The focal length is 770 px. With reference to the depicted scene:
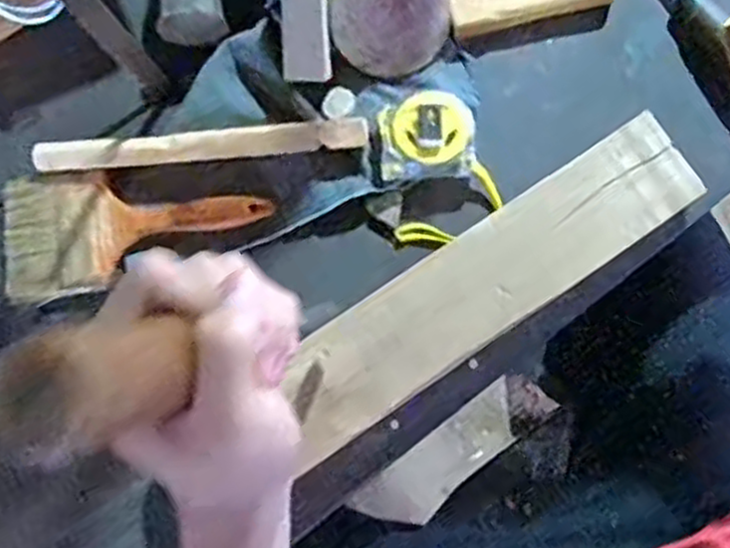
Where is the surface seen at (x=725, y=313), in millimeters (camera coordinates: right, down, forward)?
(293, 32, 603)

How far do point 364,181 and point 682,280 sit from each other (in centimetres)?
27.3

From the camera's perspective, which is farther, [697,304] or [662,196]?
[697,304]

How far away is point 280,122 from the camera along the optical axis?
573 mm

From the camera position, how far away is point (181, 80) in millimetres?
579

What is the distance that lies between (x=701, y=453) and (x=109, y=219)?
463 millimetres

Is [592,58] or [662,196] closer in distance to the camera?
[662,196]

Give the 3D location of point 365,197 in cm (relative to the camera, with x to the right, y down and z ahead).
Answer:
(0.2, -5.7, 56.2)

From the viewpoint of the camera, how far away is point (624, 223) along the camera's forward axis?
51.4cm

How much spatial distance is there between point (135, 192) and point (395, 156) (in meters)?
0.19

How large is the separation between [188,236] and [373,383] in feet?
0.57

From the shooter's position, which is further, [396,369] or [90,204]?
[90,204]

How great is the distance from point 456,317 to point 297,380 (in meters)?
0.11

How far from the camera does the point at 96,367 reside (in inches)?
7.96

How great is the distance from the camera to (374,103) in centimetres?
58.0

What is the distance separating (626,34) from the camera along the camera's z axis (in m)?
0.57

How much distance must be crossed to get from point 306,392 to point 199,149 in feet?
0.63

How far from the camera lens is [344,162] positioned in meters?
0.56

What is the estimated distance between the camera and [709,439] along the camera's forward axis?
22.06 inches

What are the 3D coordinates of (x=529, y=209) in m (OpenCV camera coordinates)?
(0.114, -0.045, 0.517)

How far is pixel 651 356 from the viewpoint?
0.59m
